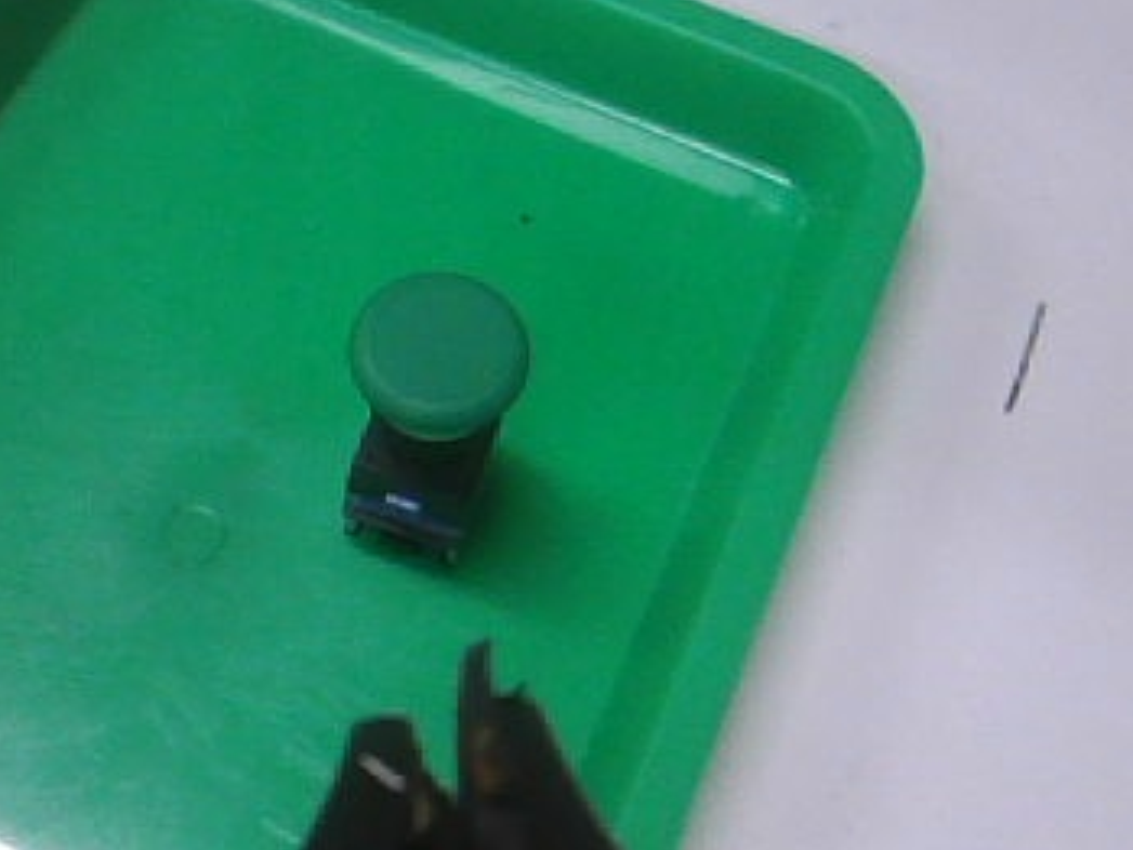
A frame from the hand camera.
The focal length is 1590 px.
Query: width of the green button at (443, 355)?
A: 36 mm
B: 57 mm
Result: A: 36 mm
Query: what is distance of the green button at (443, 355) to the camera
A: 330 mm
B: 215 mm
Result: A: 330 mm
